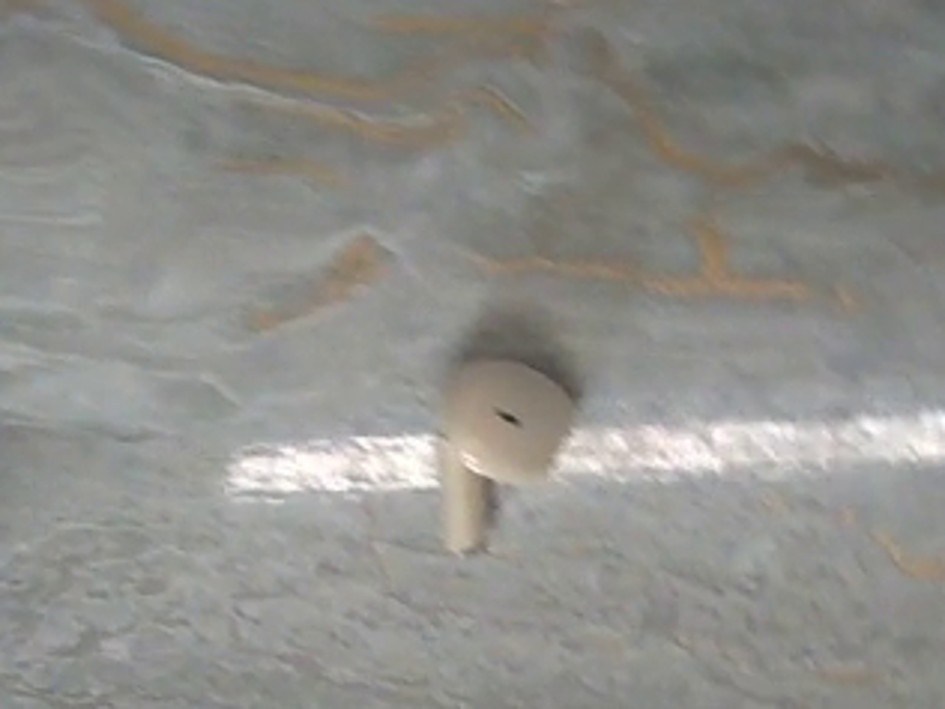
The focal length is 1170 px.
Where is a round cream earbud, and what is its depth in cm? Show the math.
Position in the image: (503, 414)
Endpoints: (440, 453), (550, 461)
Span in the image = √((550 − 440)² + (461 − 453)²) = 110 px
Actual span ≈ 1.6 cm
Depth = focal length × actual span / span in the image = 1170 × 1.6 / 110 = 17.0 cm
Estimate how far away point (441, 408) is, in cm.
16.1
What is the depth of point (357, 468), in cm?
16.9
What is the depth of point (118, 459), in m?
0.179
